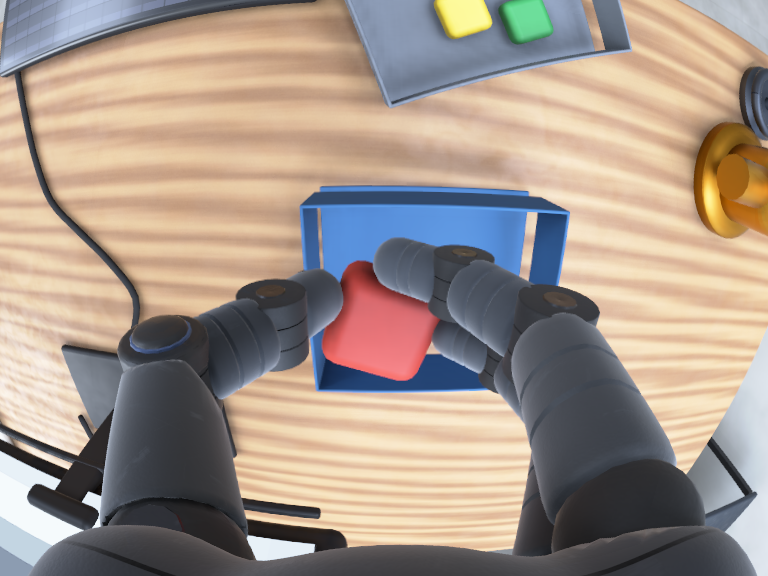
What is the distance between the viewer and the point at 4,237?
385 millimetres

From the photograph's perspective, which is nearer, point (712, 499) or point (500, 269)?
point (500, 269)

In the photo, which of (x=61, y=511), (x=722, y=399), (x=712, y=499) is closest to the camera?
(x=61, y=511)

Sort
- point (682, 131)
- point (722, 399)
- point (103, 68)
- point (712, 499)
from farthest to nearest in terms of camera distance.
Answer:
1. point (712, 499)
2. point (722, 399)
3. point (682, 131)
4. point (103, 68)

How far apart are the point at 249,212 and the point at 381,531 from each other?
2.028 ft

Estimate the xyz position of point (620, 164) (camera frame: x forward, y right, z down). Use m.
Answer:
(0.359, 0.271, -0.141)

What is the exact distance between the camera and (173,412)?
0.214 feet

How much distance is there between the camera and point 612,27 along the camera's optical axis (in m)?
0.254

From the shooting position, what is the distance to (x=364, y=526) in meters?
0.619

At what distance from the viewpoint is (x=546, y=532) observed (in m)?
0.063

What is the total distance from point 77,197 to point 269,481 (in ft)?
1.731

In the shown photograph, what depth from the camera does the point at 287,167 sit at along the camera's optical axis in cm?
36.7

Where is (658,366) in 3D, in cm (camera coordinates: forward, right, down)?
(47.5, 42.9, 12.3)

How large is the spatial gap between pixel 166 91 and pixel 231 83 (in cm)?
8.0

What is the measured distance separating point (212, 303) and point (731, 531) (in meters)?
2.655

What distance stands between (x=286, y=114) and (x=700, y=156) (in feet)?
1.638

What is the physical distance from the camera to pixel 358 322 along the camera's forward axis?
150mm

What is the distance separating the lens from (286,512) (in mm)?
343

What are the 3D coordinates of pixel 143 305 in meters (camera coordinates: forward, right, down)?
(0.431, -0.318, 0.023)

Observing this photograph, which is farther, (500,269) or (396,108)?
(396,108)

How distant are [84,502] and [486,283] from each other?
0.489 m

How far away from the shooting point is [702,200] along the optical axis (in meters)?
0.354

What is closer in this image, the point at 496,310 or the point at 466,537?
the point at 496,310
